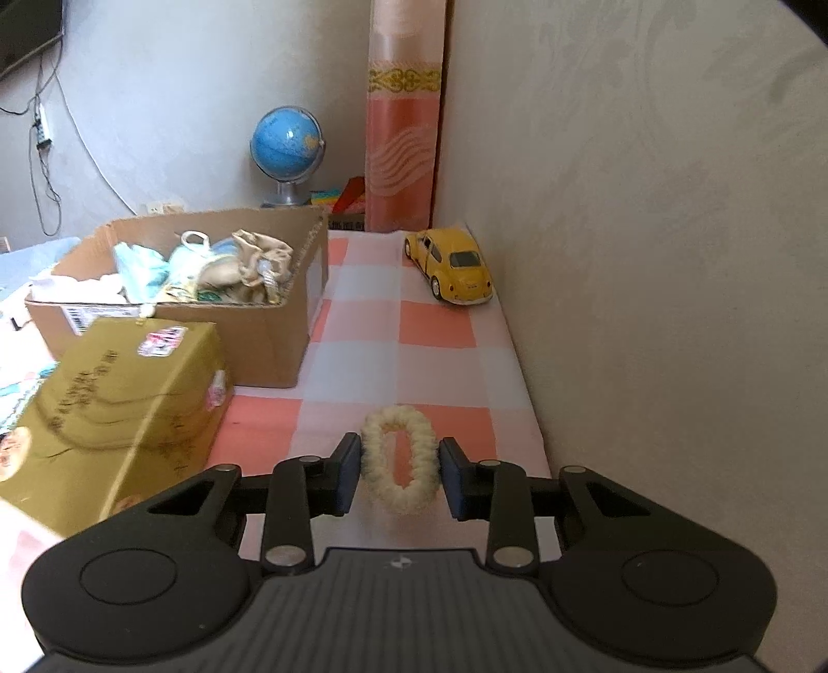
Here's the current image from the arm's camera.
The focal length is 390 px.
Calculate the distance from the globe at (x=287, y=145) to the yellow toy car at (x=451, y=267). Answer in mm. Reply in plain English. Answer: Measured point to point, the globe at (x=287, y=145) and the yellow toy car at (x=451, y=267) are 799 mm apart.
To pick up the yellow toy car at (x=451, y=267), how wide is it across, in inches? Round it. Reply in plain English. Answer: The width across the yellow toy car at (x=451, y=267) works out to 2 in.
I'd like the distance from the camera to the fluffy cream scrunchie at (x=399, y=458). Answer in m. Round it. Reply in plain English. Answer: The camera is separated from the fluffy cream scrunchie at (x=399, y=458) by 0.19 m.
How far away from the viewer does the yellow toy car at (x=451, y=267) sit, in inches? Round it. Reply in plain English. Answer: The distance from the camera to the yellow toy car at (x=451, y=267) is 12 in.
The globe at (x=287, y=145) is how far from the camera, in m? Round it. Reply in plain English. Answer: Measured from the camera, the globe at (x=287, y=145) is 0.86 m away.
